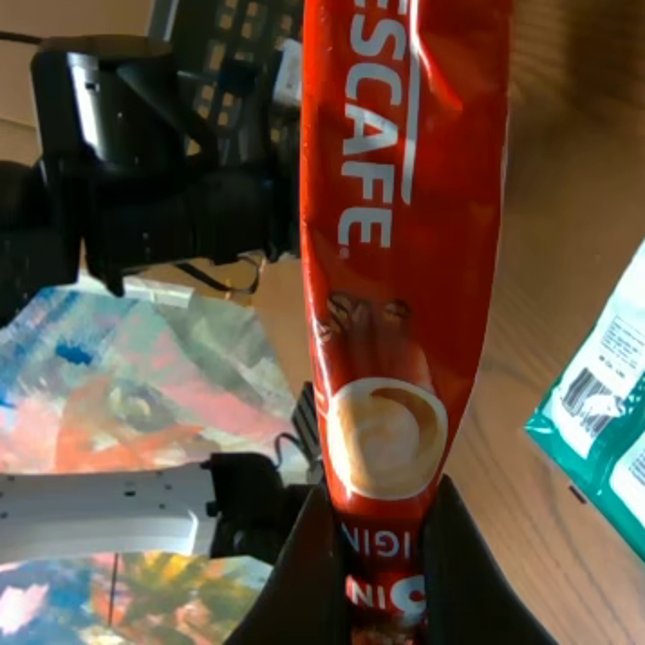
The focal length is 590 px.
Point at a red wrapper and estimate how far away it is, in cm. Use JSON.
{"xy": [405, 51], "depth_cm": 7.5}
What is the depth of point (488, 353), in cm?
47.5
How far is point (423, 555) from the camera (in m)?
0.077
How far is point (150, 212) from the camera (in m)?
0.323
